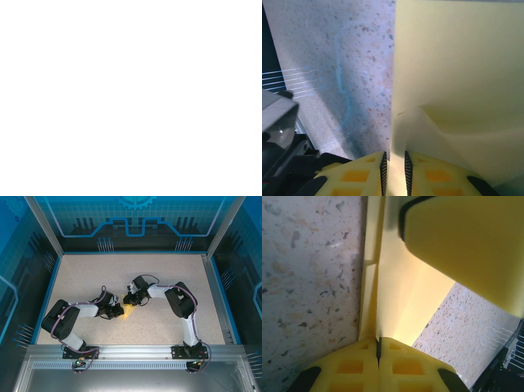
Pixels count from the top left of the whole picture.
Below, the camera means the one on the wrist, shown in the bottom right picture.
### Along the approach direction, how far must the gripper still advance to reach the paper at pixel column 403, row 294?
1.5 cm.

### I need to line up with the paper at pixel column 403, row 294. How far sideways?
1.2 cm right.

